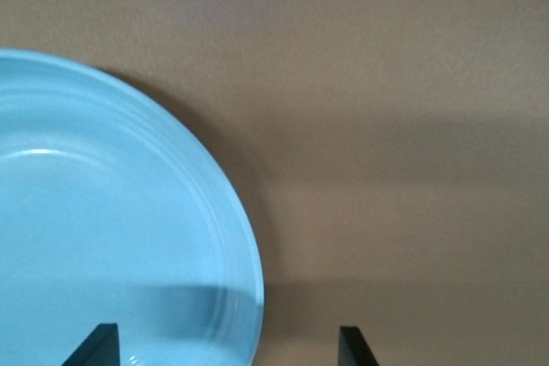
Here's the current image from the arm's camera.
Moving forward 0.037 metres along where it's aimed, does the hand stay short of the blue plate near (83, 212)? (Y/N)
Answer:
N
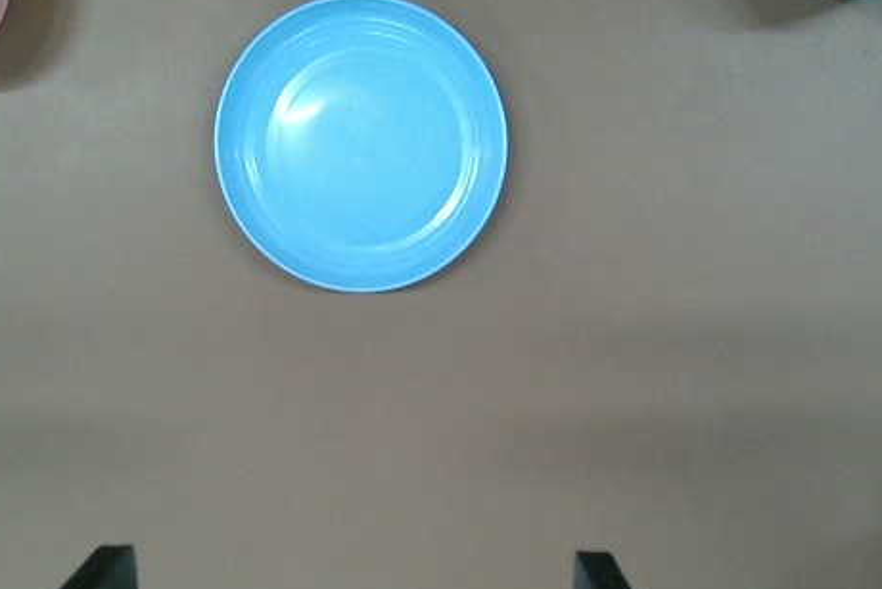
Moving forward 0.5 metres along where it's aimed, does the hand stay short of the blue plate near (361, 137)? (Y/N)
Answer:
N
